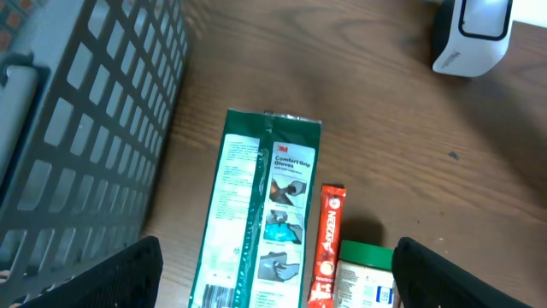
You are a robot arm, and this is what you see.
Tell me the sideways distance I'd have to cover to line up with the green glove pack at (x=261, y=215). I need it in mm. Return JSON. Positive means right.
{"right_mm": -18}

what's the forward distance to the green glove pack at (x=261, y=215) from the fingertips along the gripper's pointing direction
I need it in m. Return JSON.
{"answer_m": 0.218}

